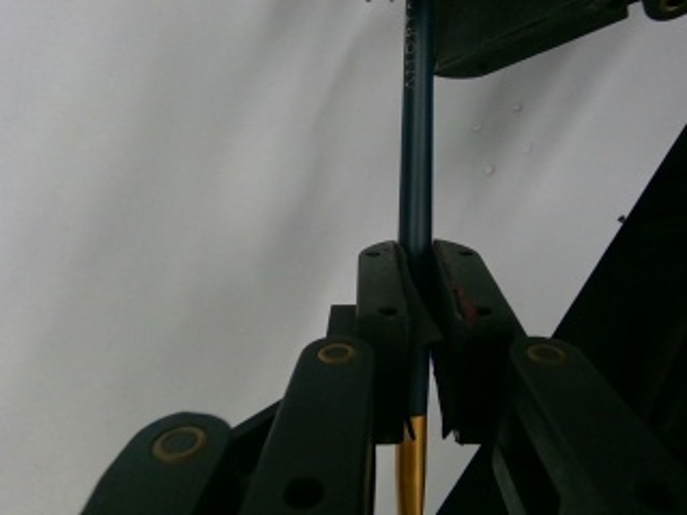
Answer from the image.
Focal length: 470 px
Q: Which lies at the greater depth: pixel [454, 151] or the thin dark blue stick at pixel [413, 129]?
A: pixel [454, 151]
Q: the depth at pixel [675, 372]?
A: 21.5 cm
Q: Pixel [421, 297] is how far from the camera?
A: 9.6 cm
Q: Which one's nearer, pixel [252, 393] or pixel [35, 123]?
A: pixel [35, 123]
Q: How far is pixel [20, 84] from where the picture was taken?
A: 14.8 cm
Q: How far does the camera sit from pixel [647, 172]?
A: 16.2 cm
